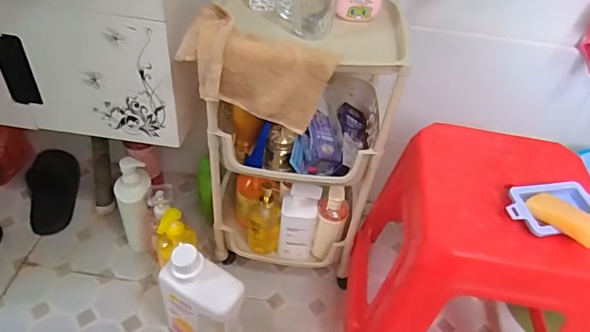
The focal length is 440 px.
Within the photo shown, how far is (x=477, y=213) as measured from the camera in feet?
2.07

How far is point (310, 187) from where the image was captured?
3.054ft

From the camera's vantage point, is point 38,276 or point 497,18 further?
point 38,276

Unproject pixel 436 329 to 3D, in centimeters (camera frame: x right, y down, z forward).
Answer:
(32.0, 37.1, 99.8)

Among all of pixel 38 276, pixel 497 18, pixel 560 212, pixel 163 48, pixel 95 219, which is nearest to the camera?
pixel 560 212

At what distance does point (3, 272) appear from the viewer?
0.98m

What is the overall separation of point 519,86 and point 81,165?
44.32 inches

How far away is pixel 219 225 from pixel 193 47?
0.44 metres

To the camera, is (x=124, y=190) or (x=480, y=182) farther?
(x=124, y=190)

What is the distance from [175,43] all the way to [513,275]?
23.39 inches

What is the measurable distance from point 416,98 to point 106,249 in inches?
32.20

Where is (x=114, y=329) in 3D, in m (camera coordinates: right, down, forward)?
(-0.376, 0.340, 0.929)

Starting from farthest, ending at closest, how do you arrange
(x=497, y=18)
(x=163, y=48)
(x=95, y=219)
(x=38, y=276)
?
1. (x=95, y=219)
2. (x=38, y=276)
3. (x=497, y=18)
4. (x=163, y=48)

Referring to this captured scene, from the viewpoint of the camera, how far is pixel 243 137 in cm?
84.2

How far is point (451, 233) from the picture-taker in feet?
2.02

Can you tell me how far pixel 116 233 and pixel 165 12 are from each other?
646mm

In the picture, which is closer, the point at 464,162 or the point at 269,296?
the point at 464,162

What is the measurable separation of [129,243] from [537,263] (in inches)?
33.06

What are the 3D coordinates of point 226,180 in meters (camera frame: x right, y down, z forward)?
(-0.161, 0.033, 1.037)

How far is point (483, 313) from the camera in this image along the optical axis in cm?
102.6

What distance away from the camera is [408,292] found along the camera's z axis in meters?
0.68

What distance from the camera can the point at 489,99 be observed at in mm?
1000

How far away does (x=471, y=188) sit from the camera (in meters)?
0.66
